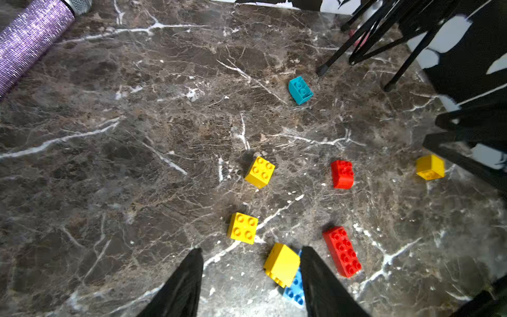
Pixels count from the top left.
(1) In which direction and by how much should the end effector translate sideways to align with the tall yellow lego brick seen at <282, 262>? Answer in cm.
Solution: 4.6 to the right
(2) Does the glittery purple microphone lie left or right of the jaws?
Solution: left
(3) how far forward along the gripper's axis is the glittery purple microphone relative to the finger tips
Answer in cm. Just the number.
Solution: 24.9
(4) is the blue brick seen at <300, 90> more right than the gripper fingers
Reply YES or NO.
Solution: YES
